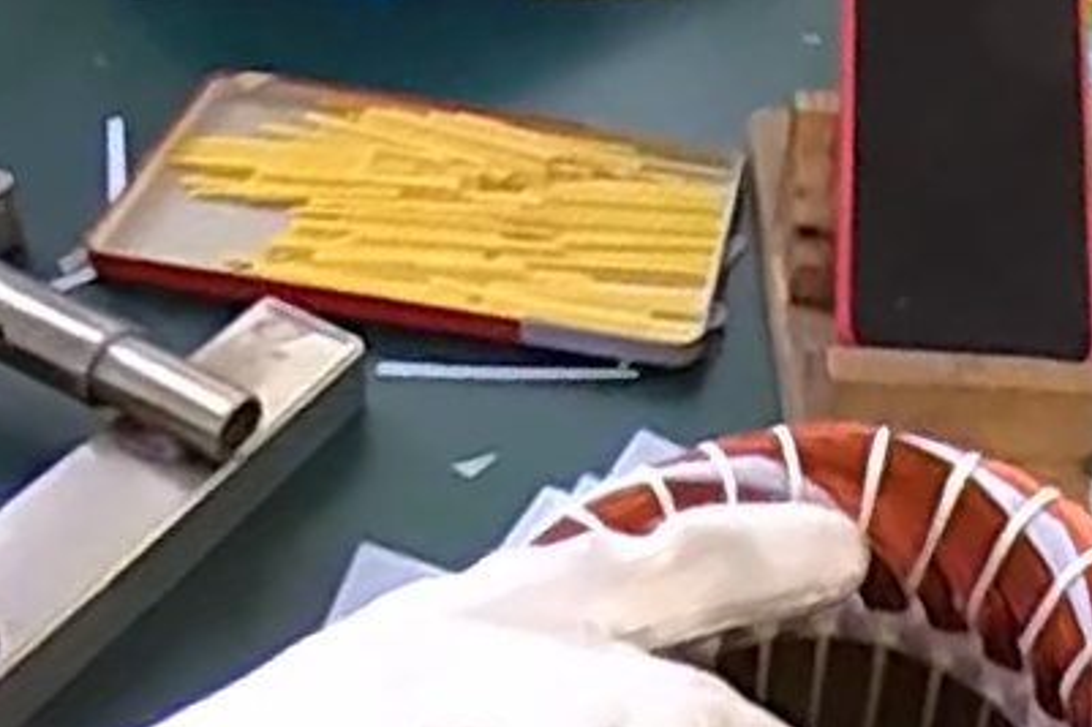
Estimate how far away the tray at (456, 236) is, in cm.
59.7
